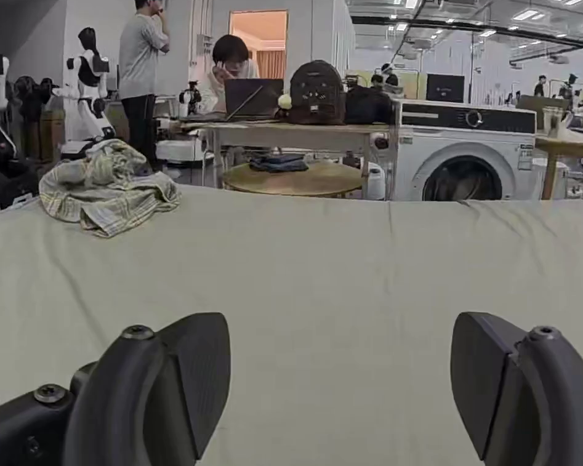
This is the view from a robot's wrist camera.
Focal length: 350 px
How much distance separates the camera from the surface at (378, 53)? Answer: Close to 697.2 centimetres.
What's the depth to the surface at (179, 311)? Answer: That's 46.9 centimetres.
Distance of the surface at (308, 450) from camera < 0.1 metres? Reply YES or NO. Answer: NO
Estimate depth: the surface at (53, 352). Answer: Its depth is about 35.7 centimetres.
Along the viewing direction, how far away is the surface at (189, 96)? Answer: Maybe 346.1 centimetres.
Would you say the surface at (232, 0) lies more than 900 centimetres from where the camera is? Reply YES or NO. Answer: NO
